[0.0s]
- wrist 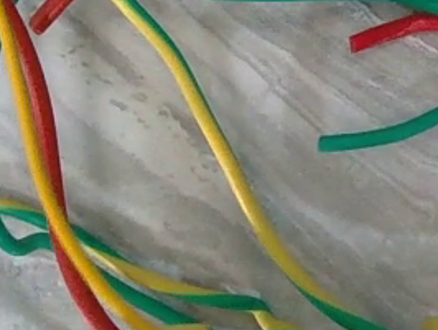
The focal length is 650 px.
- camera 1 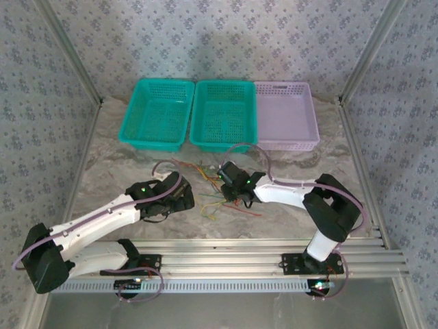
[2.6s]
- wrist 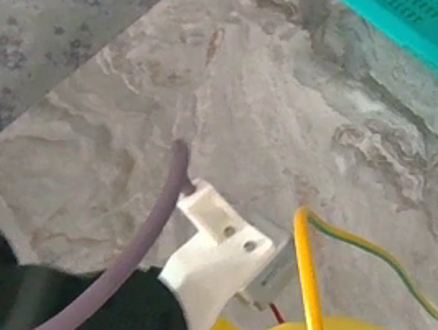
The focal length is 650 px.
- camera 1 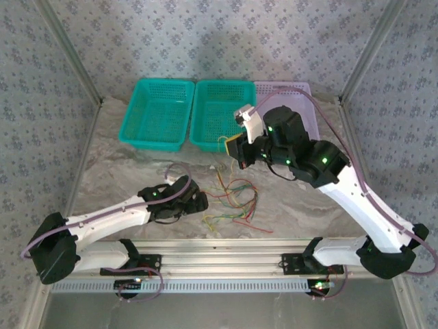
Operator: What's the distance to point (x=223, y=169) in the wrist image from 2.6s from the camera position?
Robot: 0.595 m
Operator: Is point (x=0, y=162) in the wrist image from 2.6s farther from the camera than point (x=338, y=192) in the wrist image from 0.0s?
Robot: Yes
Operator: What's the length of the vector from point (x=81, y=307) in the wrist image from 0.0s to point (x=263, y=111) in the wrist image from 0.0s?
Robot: 0.047 m
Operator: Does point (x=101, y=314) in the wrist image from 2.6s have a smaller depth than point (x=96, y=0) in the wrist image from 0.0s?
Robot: No
